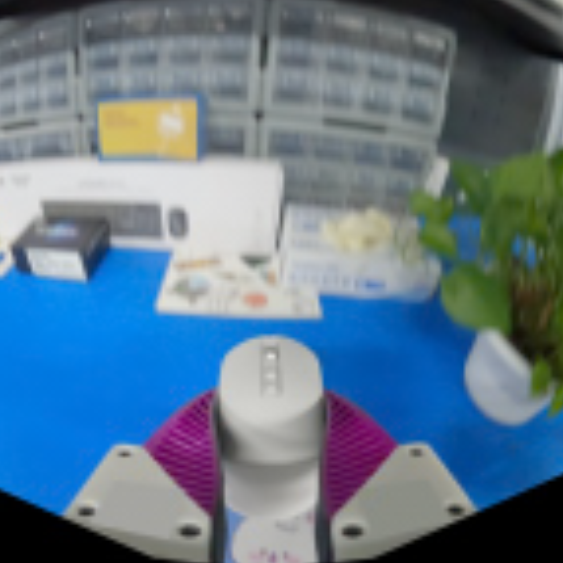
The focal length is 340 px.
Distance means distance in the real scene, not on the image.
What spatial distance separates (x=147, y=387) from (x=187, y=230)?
0.250 m

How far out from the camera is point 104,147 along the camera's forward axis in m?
0.402

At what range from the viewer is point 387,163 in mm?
502

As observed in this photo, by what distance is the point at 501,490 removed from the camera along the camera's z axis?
242mm

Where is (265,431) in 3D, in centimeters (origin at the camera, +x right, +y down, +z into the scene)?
(-0.5, 5.6, 12.1)

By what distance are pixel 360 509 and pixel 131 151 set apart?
1.531 feet

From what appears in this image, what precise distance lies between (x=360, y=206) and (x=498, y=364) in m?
0.353

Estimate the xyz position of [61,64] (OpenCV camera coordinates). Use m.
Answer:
(-0.340, -0.331, 0.369)

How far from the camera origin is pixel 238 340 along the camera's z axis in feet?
1.271

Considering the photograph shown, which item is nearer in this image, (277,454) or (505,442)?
(277,454)

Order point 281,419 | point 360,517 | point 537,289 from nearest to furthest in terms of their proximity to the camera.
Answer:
point 360,517, point 281,419, point 537,289

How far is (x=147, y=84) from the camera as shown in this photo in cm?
41.5

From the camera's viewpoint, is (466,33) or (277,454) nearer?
(277,454)

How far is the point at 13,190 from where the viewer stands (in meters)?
0.431

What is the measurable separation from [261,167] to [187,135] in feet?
0.356

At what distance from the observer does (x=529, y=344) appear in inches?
10.23

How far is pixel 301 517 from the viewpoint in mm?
232

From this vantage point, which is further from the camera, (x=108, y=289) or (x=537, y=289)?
(x=108, y=289)

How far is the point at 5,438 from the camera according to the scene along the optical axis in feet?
0.753

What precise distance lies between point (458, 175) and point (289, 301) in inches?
10.17

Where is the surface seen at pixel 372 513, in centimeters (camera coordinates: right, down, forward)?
(2.4, 5.9, 7.0)

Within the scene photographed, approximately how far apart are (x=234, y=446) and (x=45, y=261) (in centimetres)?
43.5

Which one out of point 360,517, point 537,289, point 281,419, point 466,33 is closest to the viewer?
point 360,517
